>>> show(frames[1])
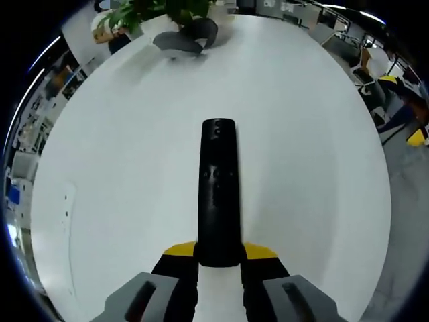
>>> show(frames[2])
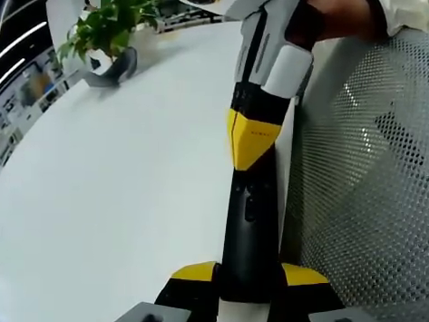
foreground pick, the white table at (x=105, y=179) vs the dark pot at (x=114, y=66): The white table.
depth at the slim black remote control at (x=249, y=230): 11.1 cm.
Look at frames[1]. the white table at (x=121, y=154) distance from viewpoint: 16.1 cm.
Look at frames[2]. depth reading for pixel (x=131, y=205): 17.6 cm.
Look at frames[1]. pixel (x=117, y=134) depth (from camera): 17.4 cm.
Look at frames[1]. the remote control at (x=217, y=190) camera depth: 11.6 cm.
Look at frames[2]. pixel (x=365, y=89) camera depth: 11.7 cm.
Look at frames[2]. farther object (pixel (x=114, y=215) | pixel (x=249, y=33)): Pixel (x=114, y=215).
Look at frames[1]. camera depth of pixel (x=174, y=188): 14.4 cm.
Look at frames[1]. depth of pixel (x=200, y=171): 12.7 cm.
